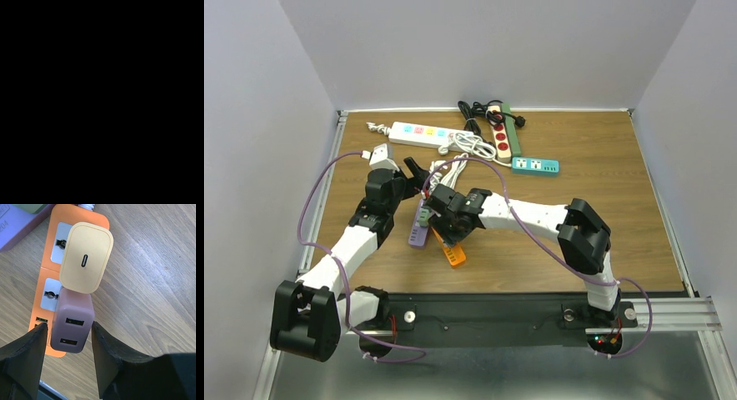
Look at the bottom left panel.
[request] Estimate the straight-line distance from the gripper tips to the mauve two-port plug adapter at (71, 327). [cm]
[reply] 3.0 cm.
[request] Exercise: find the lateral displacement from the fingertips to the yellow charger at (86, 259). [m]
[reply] 0.012 m right.
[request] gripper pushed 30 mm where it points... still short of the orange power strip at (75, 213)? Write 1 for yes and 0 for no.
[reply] 1
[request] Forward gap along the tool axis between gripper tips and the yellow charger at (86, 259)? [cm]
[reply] 0.6 cm.
